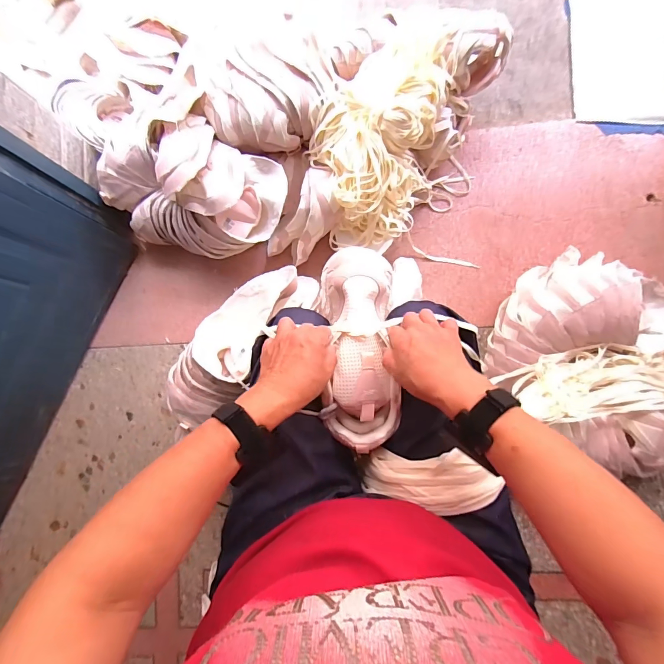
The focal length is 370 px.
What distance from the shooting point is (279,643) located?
0.559ft

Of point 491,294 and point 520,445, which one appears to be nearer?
point 520,445

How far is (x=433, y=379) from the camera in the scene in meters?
0.353

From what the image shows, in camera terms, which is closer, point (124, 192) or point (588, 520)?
point (588, 520)

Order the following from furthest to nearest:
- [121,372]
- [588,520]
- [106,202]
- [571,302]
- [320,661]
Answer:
[121,372], [106,202], [571,302], [588,520], [320,661]

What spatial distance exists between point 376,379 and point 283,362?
0.433ft

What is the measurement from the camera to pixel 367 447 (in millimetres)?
453

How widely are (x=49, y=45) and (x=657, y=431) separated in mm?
1838

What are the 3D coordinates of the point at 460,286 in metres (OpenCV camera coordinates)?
(0.307, -0.110, 0.884)

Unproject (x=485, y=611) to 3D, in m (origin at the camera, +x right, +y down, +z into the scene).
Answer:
(0.083, 0.151, 0.202)

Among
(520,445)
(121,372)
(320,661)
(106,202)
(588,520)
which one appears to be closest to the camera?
(320,661)

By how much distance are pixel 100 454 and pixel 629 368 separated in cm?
119.5

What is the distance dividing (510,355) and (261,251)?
2.072 ft

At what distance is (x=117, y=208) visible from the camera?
0.874m

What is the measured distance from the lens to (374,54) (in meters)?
0.766

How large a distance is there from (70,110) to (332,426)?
1060 mm

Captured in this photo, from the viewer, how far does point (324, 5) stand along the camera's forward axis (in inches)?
41.40

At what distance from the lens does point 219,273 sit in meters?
0.948

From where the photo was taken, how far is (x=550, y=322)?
0.706 meters

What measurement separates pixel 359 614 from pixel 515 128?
42.16 inches

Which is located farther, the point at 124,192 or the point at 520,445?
the point at 124,192

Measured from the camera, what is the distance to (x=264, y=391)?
0.348 meters

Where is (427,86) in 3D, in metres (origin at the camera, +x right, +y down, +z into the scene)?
(0.194, -0.500, 0.744)
